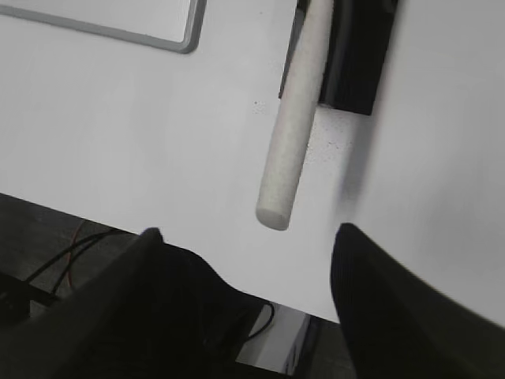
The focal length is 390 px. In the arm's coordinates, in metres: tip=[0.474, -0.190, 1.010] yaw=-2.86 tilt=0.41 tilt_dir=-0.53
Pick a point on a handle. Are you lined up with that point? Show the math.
Handle: pixel (304, 80)
Going straight down, the gripper lands at: (292, 204)
Error right in the image ~ 0.005 m
Error up in the image ~ 0.061 m
Image right, in the arm's axes = (cos(yaw), sin(yaw)) = (cos(-2.86), sin(-2.86)) = (-0.961, -0.278)
Image up, in the arm's axes = (-sin(yaw), cos(yaw)) = (0.278, -0.961)
Move = error right * image right + error up * image up = 0.005 * (-0.961, -0.278) + 0.061 * (0.278, -0.961) = (0.012, -0.060) m
Goal = tip + move = (0.474, -0.190) + (0.012, -0.060) = (0.486, -0.250) m
Distance to move = sqrt(0.012**2 + (-0.060)**2) = 0.061 m
Lined up (within 0.02 m)? 0.061 >= 0.02, so no
